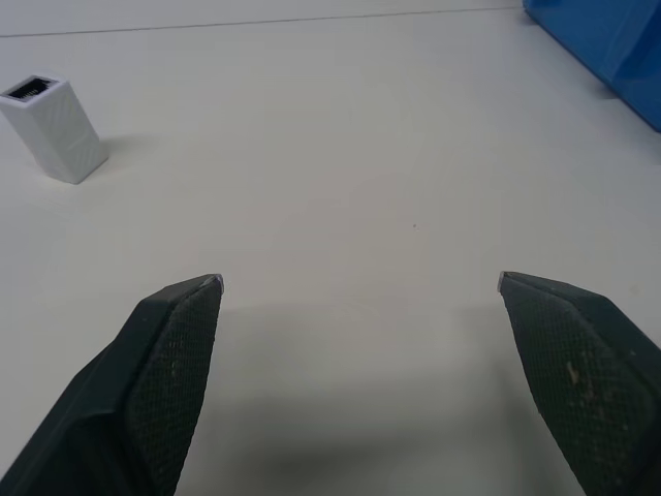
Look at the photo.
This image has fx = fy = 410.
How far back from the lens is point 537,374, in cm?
8.1 cm
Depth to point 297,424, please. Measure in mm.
98 mm
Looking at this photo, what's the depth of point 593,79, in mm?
218 mm
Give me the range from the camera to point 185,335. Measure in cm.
7.6 cm
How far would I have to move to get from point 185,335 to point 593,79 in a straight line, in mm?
247 mm
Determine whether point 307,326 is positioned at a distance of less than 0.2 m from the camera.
Yes
